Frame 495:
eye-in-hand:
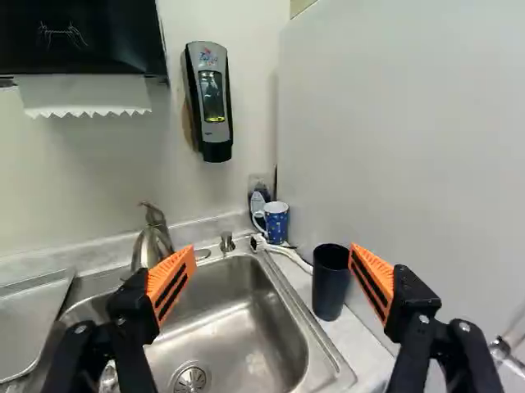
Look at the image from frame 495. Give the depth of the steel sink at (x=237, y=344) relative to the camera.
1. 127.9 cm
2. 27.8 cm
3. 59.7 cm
3

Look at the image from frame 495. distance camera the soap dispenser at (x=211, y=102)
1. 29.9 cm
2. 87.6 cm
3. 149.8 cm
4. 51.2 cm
4

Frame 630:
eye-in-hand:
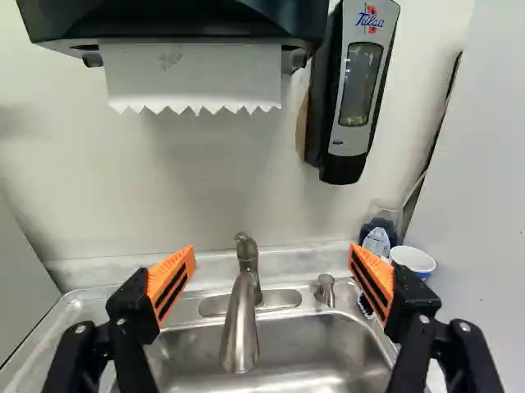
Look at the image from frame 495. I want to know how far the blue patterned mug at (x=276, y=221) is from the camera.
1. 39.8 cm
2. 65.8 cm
2

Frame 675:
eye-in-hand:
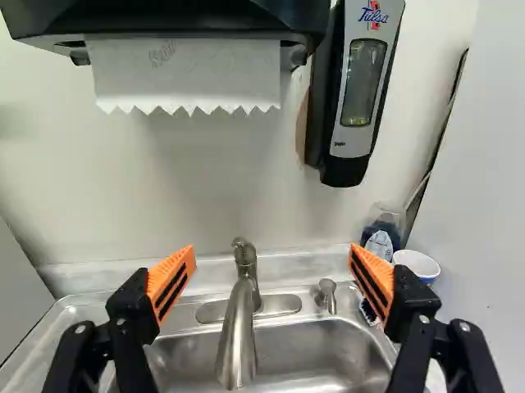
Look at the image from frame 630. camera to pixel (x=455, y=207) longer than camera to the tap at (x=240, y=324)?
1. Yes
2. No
1

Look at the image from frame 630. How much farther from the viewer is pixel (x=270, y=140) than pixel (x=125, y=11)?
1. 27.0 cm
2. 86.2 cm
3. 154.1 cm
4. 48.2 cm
1

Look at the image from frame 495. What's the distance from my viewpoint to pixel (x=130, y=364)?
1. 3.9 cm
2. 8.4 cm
2

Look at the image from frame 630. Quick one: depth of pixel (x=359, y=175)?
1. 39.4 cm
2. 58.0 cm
1

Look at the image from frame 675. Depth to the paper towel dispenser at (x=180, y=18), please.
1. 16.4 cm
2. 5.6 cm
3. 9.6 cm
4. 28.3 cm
1

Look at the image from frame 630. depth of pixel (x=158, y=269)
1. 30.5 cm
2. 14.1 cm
2

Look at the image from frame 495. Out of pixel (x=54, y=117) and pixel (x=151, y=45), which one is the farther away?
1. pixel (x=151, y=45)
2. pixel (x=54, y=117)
2

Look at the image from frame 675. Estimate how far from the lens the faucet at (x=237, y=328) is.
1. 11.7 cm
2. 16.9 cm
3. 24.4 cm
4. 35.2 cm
3

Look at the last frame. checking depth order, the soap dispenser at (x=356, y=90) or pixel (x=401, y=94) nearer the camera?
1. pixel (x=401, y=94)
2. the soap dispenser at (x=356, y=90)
2

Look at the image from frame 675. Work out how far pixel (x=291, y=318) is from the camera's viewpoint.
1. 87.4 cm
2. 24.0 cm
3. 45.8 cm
3

